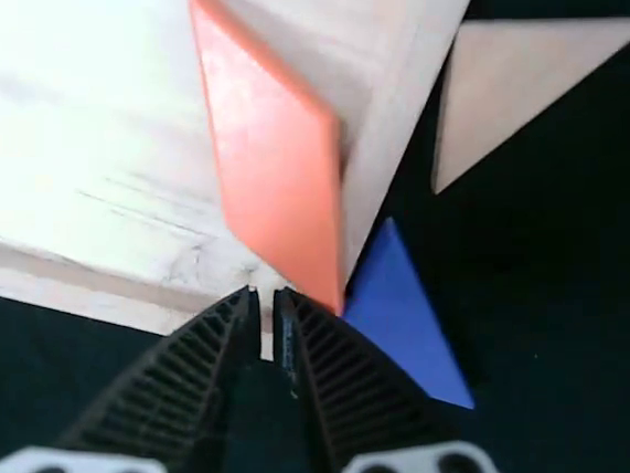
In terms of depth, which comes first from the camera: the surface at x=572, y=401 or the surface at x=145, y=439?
The surface at x=145, y=439.
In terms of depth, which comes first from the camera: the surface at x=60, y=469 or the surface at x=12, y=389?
The surface at x=60, y=469.
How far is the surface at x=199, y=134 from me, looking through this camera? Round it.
4 in.
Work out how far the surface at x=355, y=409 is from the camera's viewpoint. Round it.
4 in.
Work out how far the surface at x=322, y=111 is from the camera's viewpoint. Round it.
4 in.
